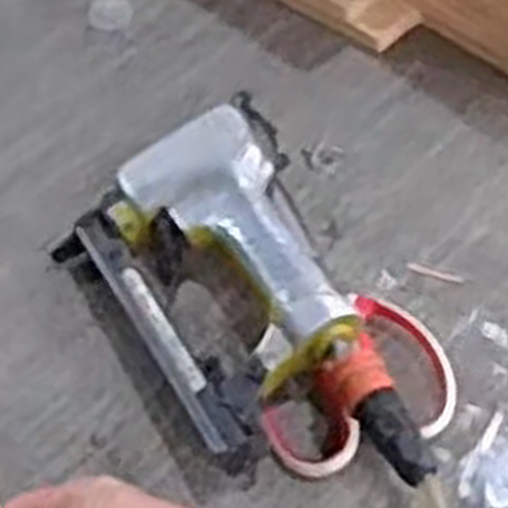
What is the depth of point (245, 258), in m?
0.667
